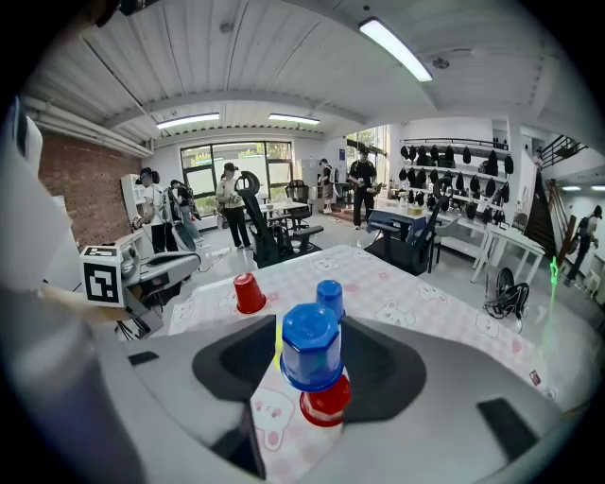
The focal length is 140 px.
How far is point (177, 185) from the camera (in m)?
2.325
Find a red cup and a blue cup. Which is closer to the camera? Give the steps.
Red cup: pixel (250, 300), depth ≈ 29.3 cm
Blue cup: pixel (328, 296), depth ≈ 24.2 cm
Comparison: 24.2 < 29.3
Closer to the camera: blue cup
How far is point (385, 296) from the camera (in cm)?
32.2
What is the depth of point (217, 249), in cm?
271.0
